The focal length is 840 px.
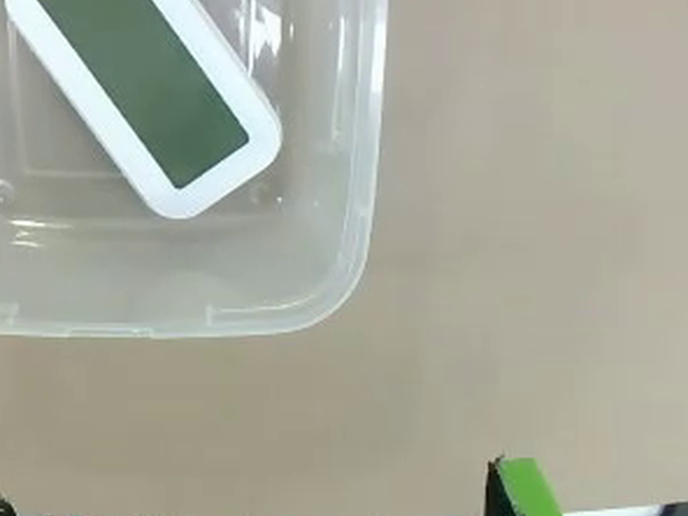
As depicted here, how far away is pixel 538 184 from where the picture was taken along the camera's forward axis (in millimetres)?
445

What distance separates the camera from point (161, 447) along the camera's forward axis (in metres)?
0.454

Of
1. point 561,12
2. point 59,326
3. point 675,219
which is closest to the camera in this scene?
point 59,326

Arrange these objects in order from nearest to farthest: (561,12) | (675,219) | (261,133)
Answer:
(261,133) → (561,12) → (675,219)

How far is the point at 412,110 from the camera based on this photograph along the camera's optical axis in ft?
1.390

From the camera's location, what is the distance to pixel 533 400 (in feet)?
1.582

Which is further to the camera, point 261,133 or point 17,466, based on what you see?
point 17,466

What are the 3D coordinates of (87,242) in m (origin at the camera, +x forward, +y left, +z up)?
(0.410, 0.129, 0.008)

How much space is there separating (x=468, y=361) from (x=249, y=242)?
14.2 cm

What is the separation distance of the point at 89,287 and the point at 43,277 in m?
0.023

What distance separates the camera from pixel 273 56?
0.406m

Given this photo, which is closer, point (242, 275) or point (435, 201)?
point (242, 275)

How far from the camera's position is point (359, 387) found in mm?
462

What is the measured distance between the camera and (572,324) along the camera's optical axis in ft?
1.550

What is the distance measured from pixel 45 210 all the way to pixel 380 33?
0.662ft

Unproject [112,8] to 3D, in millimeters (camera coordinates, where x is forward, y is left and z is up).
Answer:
(342, 97, 108)

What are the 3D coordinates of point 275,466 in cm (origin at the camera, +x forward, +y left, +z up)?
(46.8, 3.7, -11.8)

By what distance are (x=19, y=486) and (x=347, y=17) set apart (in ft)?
1.047

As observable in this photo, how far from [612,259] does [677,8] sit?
0.476ft

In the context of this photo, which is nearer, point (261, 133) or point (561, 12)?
point (261, 133)

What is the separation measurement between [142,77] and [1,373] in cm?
18.9

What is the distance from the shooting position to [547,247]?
1.498 ft

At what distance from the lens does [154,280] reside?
0.373 m
